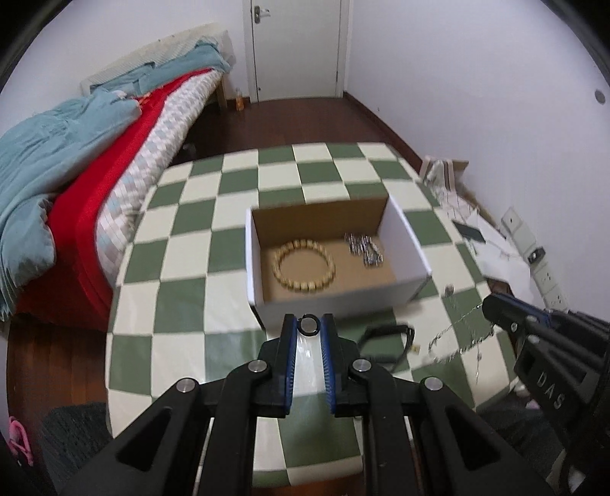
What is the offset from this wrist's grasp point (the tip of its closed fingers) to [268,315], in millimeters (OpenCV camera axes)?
(-37, 20, 91)

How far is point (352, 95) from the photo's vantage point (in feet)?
6.075

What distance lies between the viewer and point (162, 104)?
698mm

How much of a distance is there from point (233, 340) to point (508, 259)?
813 millimetres

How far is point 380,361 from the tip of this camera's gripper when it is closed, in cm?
12.3

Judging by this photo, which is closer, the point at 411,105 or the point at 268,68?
the point at 411,105

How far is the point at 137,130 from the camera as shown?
532mm

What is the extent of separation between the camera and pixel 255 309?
0.675ft

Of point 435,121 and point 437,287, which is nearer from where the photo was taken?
point 437,287

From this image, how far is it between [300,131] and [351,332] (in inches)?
62.26

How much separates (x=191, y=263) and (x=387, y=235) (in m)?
0.276

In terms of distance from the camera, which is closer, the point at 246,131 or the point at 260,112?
the point at 246,131

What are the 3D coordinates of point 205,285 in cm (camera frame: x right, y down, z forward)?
(-13.3, 3.4, 28.5)

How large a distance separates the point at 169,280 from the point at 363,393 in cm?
30.7

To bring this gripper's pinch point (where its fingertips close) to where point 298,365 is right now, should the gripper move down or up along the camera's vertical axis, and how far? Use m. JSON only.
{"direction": "down", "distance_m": 0.079}

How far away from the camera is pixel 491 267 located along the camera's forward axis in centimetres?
53.6

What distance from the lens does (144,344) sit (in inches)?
9.12

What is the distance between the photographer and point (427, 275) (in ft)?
0.705

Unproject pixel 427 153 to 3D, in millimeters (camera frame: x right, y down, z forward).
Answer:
(682, -591, 1096)

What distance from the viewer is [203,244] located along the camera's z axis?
324 mm

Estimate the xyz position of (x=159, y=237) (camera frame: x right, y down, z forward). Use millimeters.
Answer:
(-245, -36, 332)

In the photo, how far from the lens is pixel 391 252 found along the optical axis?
299 mm

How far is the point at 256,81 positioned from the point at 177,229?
217.5 centimetres

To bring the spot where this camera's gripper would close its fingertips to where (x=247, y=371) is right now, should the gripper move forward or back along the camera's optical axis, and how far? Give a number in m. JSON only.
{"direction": "back", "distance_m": 0.060}

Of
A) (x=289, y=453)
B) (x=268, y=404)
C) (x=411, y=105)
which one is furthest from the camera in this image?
(x=411, y=105)

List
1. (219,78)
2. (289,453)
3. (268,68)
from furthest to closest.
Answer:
1. (268,68)
2. (219,78)
3. (289,453)

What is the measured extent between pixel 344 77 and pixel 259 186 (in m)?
2.283
